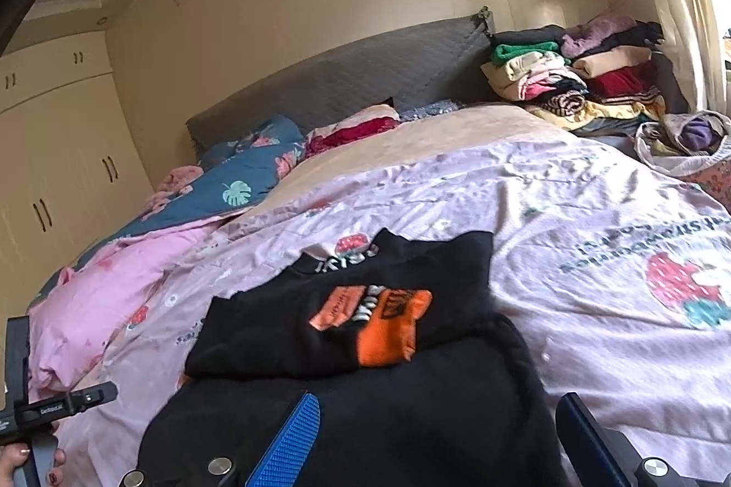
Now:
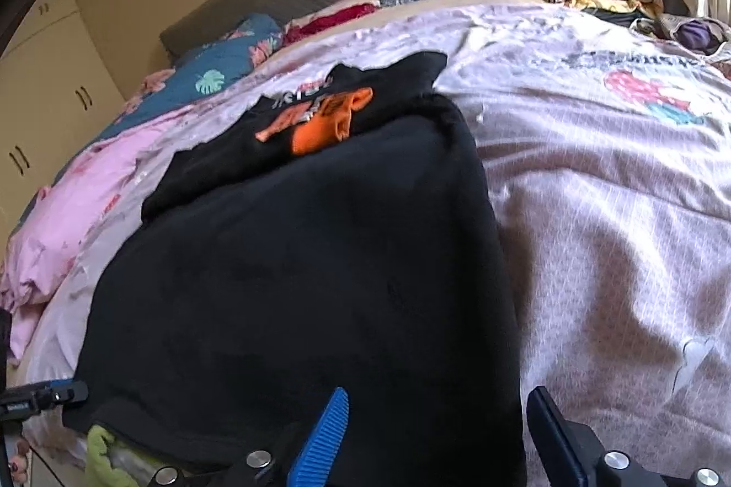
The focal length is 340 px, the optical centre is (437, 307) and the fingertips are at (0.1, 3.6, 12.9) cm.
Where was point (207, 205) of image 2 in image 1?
[269, 400]
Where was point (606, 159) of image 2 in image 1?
[656, 412]
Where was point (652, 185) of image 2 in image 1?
[689, 426]
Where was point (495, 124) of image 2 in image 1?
[561, 366]
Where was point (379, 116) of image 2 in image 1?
[443, 333]
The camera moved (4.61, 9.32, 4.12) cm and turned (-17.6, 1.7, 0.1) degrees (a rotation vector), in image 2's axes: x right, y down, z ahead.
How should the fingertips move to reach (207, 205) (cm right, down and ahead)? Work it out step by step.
Match in image 1: (269, 400)
Lens distortion: too large to triangulate
Estimated depth ≈ 22.9 cm
Right of the camera ≈ -19.4 cm
Down from the camera ≈ -8.5 cm
From the fingertips = (right, down, depth) − fingertips = (-19.4, -8.5, 22.9) − (0.1, 3.6, 12.9) = (-19.5, -12.1, 10.0) cm
Would closing now pinch that exact spot? no
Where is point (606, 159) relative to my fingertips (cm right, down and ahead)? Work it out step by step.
Match in image 1: (656, 412)
Lens distortion: too large to triangulate
Estimated depth ≈ 16.1 cm
Right of the camera ≈ 9.5 cm
Down from the camera ≈ -8.3 cm
From the fingertips = (right, down, depth) − fingertips = (9.5, -8.3, 16.1) − (0.1, 3.6, 12.9) = (9.4, -11.9, 3.2) cm
Would closing now pinch that exact spot? no
